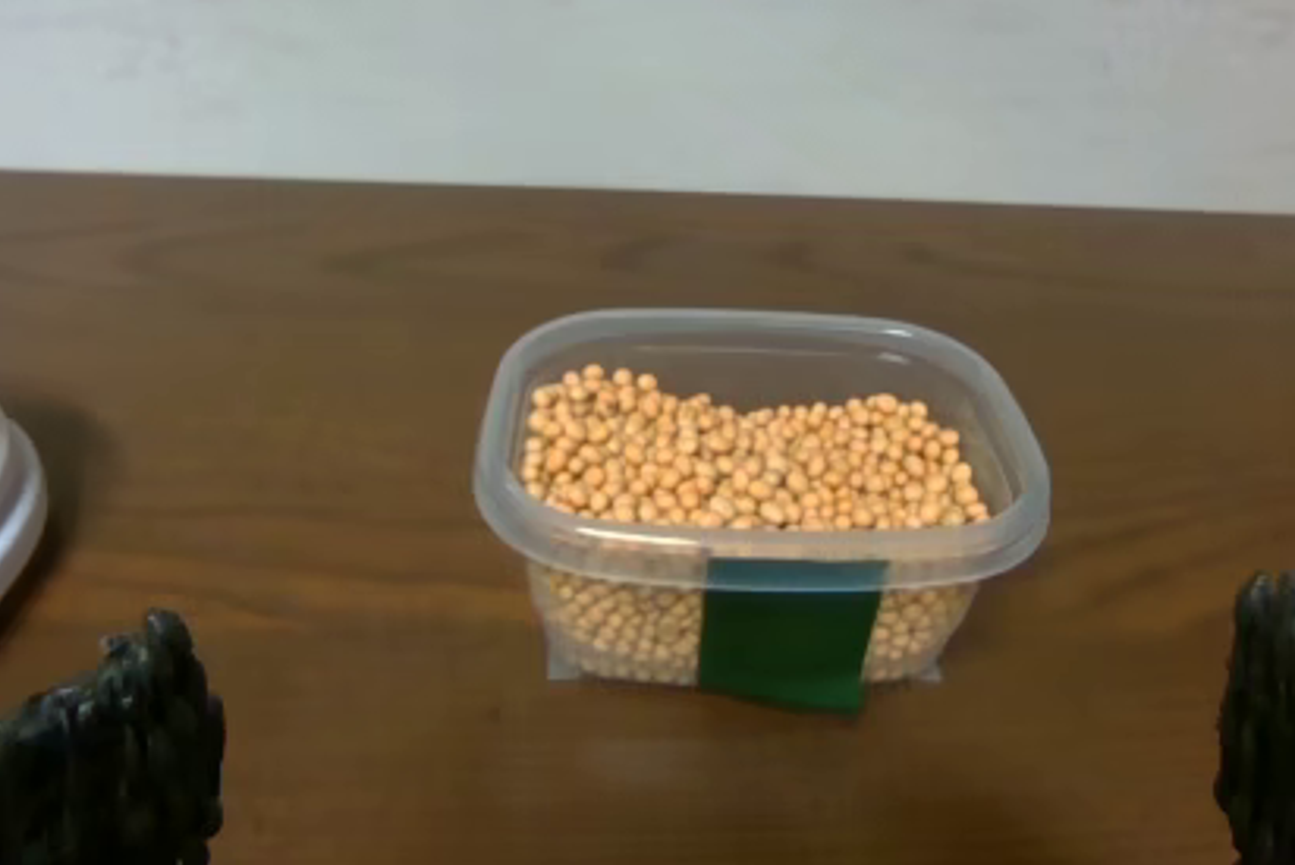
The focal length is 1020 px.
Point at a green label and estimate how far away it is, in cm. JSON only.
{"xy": [781, 636], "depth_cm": 27.9}
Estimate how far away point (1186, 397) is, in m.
0.456
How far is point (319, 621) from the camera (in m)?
0.321
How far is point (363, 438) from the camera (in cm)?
40.2
